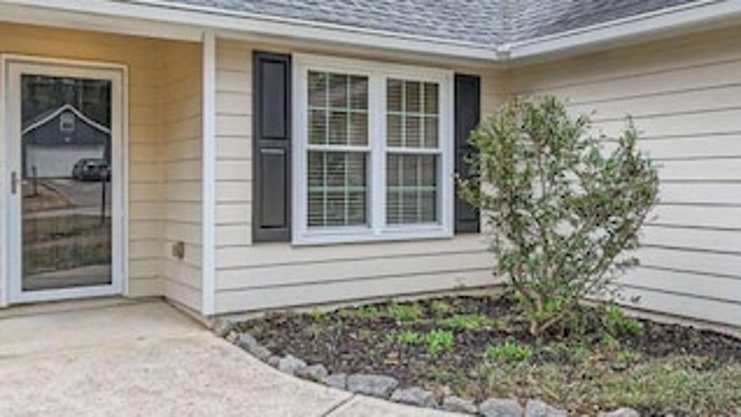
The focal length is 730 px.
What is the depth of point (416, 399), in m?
4.129
